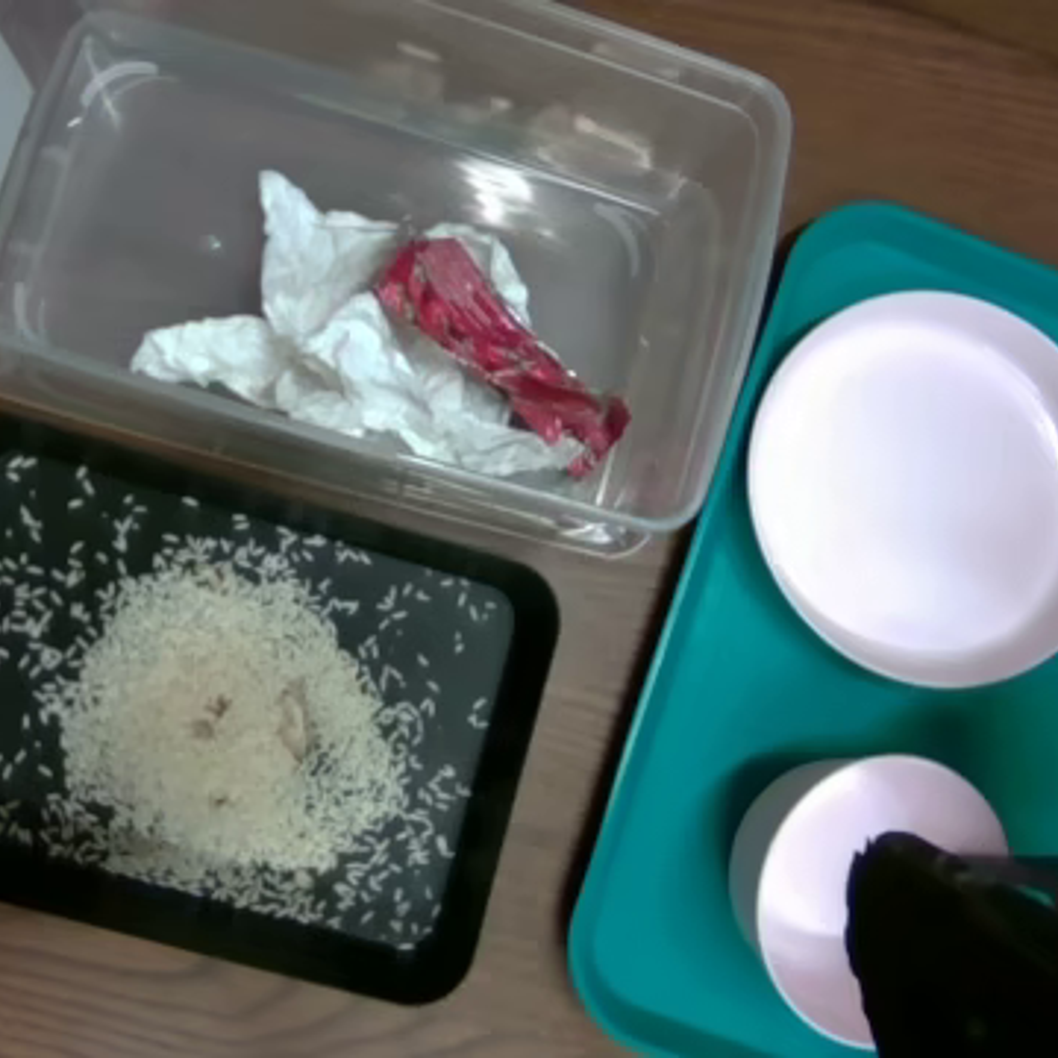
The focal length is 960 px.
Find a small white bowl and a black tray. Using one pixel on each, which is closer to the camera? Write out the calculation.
Small white bowl: at (936, 454), depth ≈ 46.5 cm
Black tray: at (7, 871), depth ≈ 40.7 cm
Compare the depths: 40.7 < 46.5
Closer to the camera: black tray
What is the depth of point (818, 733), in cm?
44.9
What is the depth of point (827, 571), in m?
0.453
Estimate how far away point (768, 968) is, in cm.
40.8
